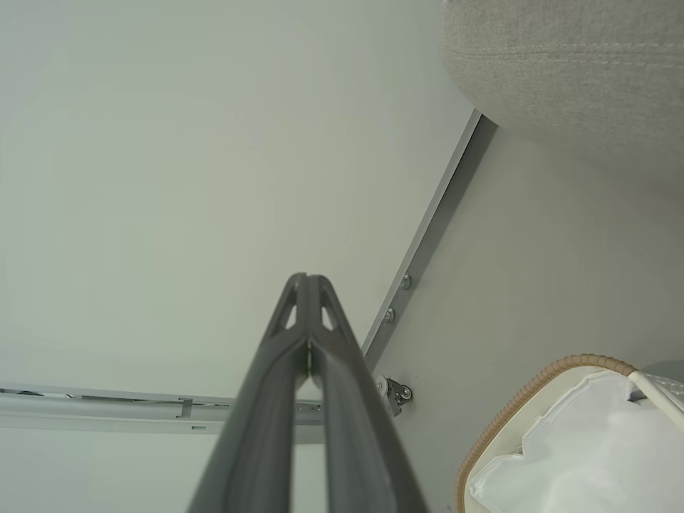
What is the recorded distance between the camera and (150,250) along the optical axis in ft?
2.062

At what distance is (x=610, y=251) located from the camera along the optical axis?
48.4 centimetres

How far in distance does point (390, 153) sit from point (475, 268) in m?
0.272

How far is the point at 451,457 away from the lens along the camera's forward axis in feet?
2.205

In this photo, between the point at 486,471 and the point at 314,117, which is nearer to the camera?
the point at 486,471

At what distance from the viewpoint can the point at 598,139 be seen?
0.789 ft

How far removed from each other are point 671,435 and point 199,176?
2.251 ft

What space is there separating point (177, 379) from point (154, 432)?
13.3 cm

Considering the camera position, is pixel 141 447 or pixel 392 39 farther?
pixel 141 447

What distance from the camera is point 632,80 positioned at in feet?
0.596

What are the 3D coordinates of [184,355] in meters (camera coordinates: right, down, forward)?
(-0.365, 0.233, 0.773)

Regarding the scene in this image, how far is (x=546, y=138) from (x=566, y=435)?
326 mm

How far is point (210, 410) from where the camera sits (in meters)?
0.826

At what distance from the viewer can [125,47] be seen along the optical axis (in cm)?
46.9

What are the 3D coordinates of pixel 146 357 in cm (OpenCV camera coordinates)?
(-44.7, 23.3, 74.8)

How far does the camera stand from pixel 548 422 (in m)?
0.412

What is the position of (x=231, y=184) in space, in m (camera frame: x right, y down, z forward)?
(-0.200, -0.131, 0.611)

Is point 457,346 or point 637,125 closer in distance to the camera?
point 637,125

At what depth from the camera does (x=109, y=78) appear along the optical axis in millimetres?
481

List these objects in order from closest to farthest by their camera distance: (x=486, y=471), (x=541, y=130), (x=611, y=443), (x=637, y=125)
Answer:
(x=637, y=125) < (x=541, y=130) < (x=611, y=443) < (x=486, y=471)

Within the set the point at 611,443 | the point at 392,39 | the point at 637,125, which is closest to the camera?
the point at 637,125

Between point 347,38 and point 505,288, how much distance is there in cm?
48.5

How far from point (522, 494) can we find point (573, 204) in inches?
15.56
